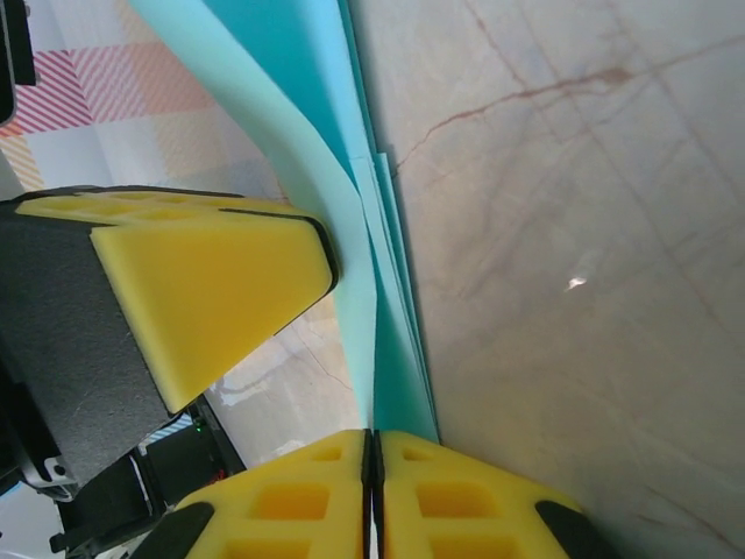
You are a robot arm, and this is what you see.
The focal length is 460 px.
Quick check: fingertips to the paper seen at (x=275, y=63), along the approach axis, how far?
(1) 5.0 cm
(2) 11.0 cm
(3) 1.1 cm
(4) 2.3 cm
(4) 2.3 cm
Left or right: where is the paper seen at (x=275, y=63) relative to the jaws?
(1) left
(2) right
(1) left
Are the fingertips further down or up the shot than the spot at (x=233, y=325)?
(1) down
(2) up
(1) down
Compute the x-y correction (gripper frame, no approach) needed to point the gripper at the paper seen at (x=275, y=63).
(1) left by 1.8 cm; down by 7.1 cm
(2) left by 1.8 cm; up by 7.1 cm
(2) left by 1.8 cm; up by 7.1 cm
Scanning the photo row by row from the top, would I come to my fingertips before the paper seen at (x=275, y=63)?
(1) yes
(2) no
(2) no
